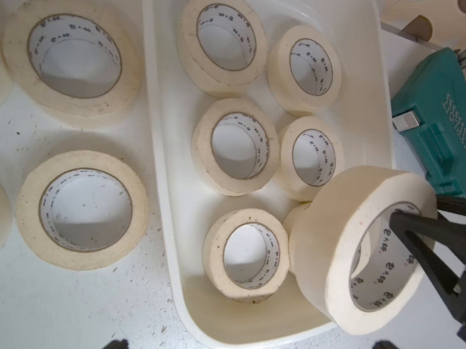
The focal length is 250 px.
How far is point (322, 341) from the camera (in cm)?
41.0
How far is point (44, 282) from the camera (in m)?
0.264
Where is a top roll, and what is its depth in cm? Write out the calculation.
Location: (218, 9)
Edge pixels: (189, 76), (251, 7)
Size in pixels = sqrt((251 - 189)^2 + (76 - 7)^2) = 93 px
Physical size: about 12.0 cm
Distance = focal length * physical size / size in pixels = 250 * 12.0 / 93 = 32.3 cm
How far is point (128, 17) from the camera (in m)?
0.307
